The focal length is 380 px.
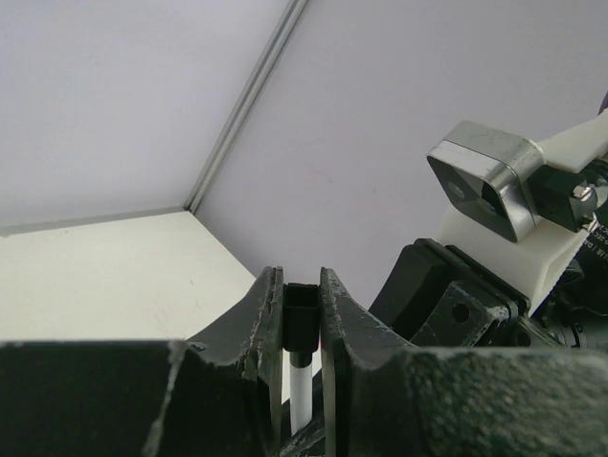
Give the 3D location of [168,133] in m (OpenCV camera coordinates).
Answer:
(-0.275, -0.193, 0.763)

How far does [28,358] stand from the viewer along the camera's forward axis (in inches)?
1.28

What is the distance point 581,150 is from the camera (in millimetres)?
127

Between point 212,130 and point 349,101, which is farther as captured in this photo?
point 212,130

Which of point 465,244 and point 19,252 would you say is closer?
point 465,244

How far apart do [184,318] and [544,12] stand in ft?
2.500

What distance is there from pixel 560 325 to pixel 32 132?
0.674 metres

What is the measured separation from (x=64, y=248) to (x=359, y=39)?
0.658 metres

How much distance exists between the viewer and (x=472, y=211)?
0.539 feet

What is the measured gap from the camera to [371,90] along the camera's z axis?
0.721m

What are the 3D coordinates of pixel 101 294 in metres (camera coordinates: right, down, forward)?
(-0.328, 0.107, 0.604)

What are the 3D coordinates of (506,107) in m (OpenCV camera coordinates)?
(0.330, -0.197, 0.610)

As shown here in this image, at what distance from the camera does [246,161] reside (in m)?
0.892

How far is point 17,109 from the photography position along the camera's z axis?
51.8cm

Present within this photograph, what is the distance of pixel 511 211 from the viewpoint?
0.137 meters

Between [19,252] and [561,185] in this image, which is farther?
[19,252]

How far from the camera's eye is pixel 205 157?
90.4 centimetres

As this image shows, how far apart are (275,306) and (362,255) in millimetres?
676

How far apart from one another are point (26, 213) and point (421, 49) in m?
0.741

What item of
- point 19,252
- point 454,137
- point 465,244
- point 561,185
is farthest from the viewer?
point 19,252

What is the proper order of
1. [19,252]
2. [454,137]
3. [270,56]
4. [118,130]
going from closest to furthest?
[454,137] → [19,252] → [118,130] → [270,56]

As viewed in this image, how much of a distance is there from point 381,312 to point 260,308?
9.3 cm

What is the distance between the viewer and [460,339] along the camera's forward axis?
0.144m
